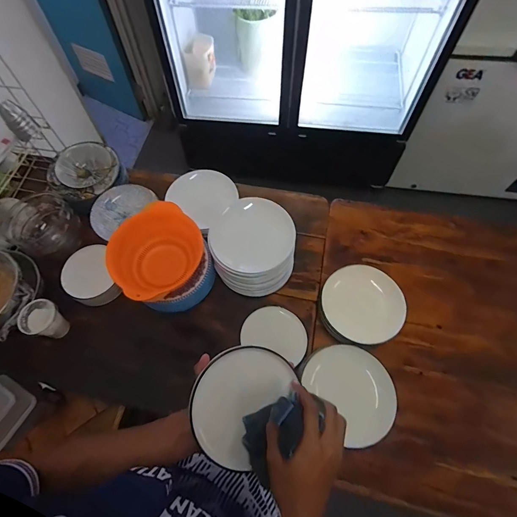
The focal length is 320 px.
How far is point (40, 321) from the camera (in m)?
0.774
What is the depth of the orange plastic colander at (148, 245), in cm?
81.4
